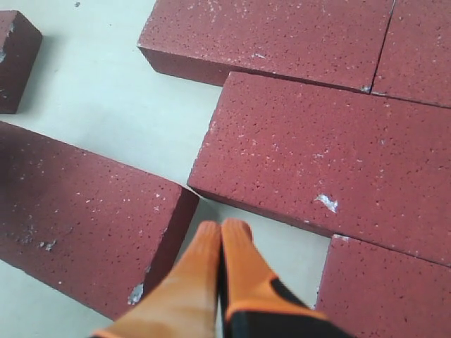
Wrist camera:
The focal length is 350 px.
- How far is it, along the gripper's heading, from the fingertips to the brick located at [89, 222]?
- 16.7 cm
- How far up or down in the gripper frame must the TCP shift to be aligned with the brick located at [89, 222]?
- Down 9.1 cm
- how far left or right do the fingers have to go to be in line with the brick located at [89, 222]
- Left 11.6 cm
